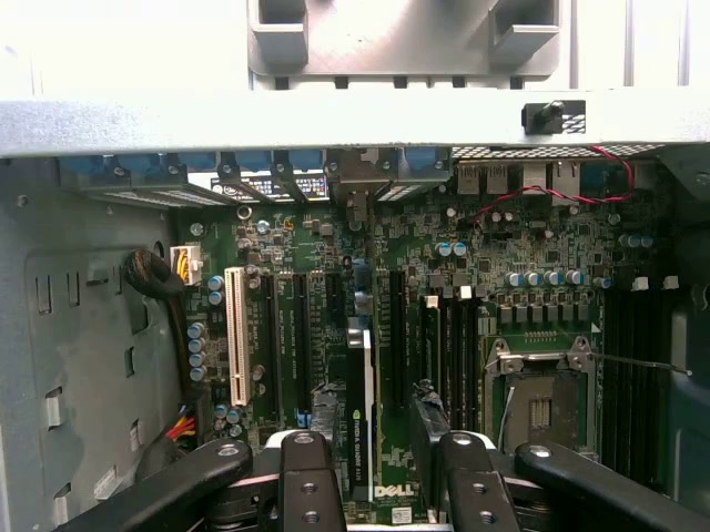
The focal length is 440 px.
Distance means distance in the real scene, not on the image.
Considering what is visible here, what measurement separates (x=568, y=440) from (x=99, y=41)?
1.330 feet

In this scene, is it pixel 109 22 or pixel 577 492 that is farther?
pixel 109 22

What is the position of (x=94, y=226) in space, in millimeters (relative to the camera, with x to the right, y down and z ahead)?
(-114, -20, 191)

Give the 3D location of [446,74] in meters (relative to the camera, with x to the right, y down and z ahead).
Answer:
(0.062, -0.132, 0.292)

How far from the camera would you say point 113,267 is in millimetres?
207

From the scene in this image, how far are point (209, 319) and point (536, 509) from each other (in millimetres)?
229

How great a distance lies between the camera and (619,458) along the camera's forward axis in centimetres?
29.5

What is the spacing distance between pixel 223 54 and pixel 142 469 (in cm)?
25.1

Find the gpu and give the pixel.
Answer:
(362, 410)

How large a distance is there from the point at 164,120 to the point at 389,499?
271 mm

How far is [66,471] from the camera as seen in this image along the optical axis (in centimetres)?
16.7

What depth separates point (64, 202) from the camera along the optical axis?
0.17 m

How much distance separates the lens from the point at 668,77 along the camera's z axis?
0.30m

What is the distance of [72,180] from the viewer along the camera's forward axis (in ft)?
0.54

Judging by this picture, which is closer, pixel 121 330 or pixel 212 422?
pixel 121 330

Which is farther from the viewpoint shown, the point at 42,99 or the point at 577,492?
the point at 42,99

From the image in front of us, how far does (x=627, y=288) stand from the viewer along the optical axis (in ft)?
0.92

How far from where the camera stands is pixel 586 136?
0.13m

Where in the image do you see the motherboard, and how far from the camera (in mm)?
(500, 278), 285 mm
